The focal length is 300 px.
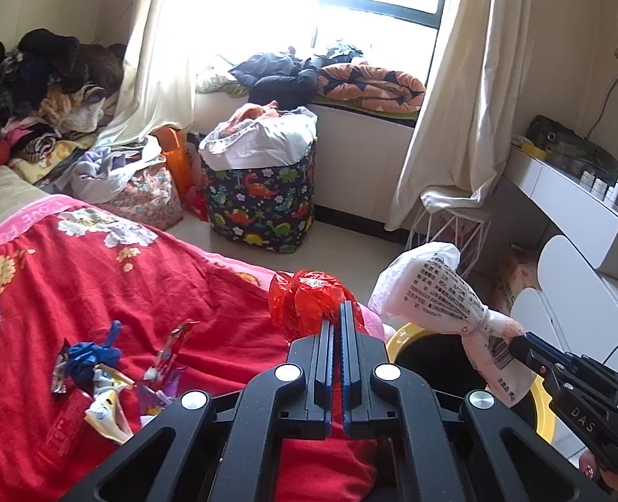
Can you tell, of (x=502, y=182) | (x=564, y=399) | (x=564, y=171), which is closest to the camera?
(x=564, y=399)

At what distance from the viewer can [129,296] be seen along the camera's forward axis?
35.4 centimetres

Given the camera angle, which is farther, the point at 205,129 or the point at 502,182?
the point at 205,129

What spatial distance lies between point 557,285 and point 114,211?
1659 mm

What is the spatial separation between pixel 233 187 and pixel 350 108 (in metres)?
0.691

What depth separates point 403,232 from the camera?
1525 mm

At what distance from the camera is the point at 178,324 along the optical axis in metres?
0.344

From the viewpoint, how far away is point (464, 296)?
198mm

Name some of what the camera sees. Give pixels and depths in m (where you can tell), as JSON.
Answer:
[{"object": "red flowered bedspread", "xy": [44, 284]}, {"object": "bin", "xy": [399, 338], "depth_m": 0.363}, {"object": "white bag", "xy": [436, 288], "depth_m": 0.200}, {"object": "crumpled red plastic bag", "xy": [306, 299], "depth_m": 0.117}, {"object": "white desk", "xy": [576, 207], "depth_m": 0.562}, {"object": "dinosaur-print laundry basket", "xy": [261, 207], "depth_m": 1.230}]

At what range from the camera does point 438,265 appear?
0.204 metres

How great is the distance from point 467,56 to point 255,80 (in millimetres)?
1064

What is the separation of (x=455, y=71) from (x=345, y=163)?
72.2 cm

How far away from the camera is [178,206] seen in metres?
1.483

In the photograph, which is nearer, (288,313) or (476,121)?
(288,313)

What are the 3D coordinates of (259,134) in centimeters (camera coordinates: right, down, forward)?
(-19.5, -44.2, 107.2)

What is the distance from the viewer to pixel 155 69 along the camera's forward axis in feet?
4.160

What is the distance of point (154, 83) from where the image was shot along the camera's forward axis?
1.320 metres

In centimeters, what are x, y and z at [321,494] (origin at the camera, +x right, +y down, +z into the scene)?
(0.6, 22.7, 21.0)
